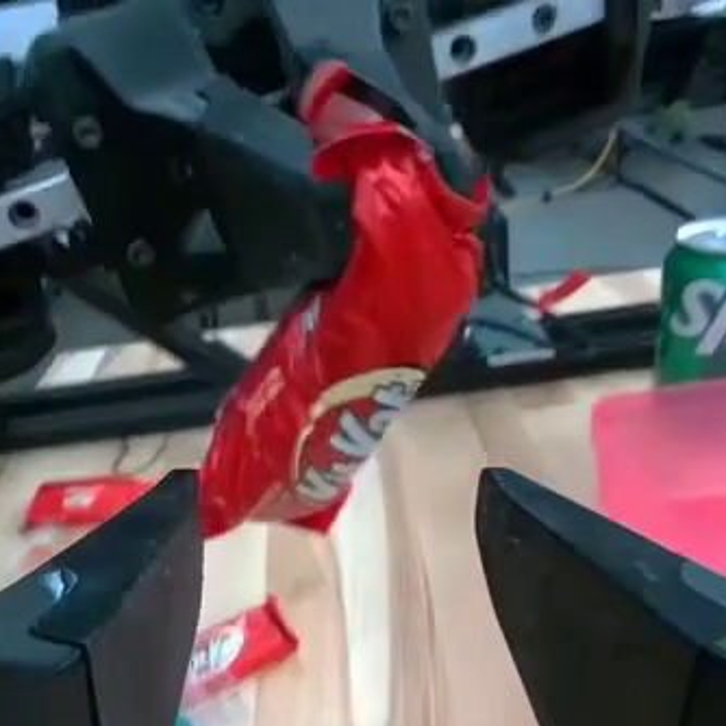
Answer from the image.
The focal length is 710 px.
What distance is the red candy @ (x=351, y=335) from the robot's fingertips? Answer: Distance is 3.1 cm.
